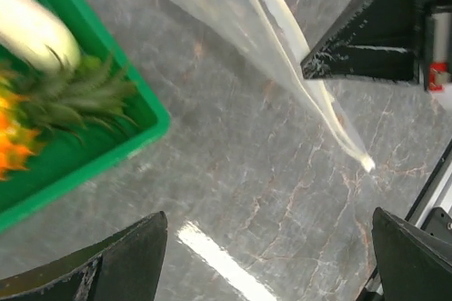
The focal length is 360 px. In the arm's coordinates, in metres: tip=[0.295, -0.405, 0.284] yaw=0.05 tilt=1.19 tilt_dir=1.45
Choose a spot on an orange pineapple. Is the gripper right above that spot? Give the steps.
Orange pineapple: pixel (13, 120)
Spot straight below the gripper: (176, 255)
Offset right in the image ≈ -0.144 m
Offset up in the image ≈ 0.094 m
Image right, in the arm's axes = (cos(yaw), sin(yaw)) = (cos(0.05), sin(0.05)) = (0.999, 0.050)
Image up, in the arm's axes = (-sin(yaw), cos(yaw)) = (-0.050, 0.999)
Move = offset right × image right + offset up × image up = -0.144 × (0.999, 0.050) + 0.094 × (-0.050, 0.999) = (-0.149, 0.087) m
New position = tip + move = (0.295, -0.405) + (-0.149, 0.087) = (0.146, -0.318) m
Length of the move = √((-0.149)² + 0.087²) = 0.173 m
Lined up (within 0.02 m)? 0.173 ≥ 0.02, so no
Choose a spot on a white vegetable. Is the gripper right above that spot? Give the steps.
White vegetable: pixel (26, 20)
Spot straight below the gripper: (176, 255)
Offset right in the image ≈ -0.156 m
Offset up in the image ≈ 0.200 m
Image right, in the arm's axes = (cos(yaw), sin(yaw)) = (cos(0.05), sin(0.05)) = (0.999, 0.050)
Image up, in the arm's axes = (-sin(yaw), cos(yaw)) = (-0.050, 0.999)
Move = offset right × image right + offset up × image up = -0.156 × (0.999, 0.050) + 0.200 × (-0.050, 0.999) = (-0.166, 0.192) m
New position = tip + move = (0.295, -0.405) + (-0.166, 0.192) = (0.129, -0.213) m
Length of the move = √((-0.166)² + 0.192²) = 0.254 m
Lined up (within 0.02 m)? 0.254 ≥ 0.02, so no
